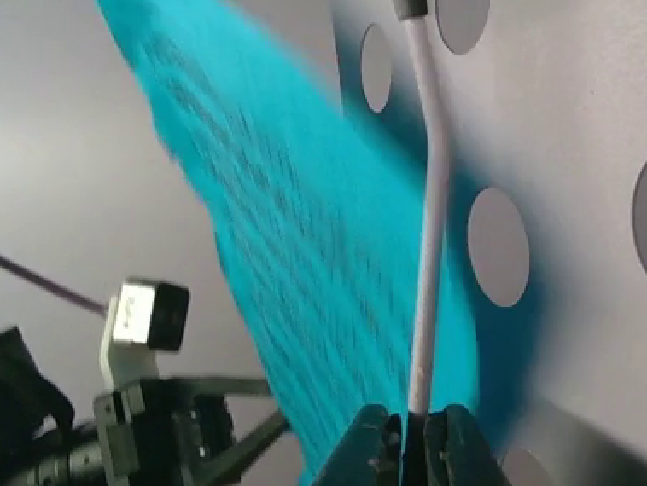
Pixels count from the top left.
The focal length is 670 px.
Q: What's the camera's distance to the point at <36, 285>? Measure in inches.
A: 26in.
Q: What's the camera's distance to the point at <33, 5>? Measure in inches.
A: 26in.
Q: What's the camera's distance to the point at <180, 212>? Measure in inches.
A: 25in.
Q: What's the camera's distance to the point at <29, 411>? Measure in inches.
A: 16in.
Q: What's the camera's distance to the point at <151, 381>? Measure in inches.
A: 15in.
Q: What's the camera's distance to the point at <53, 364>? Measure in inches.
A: 26in.
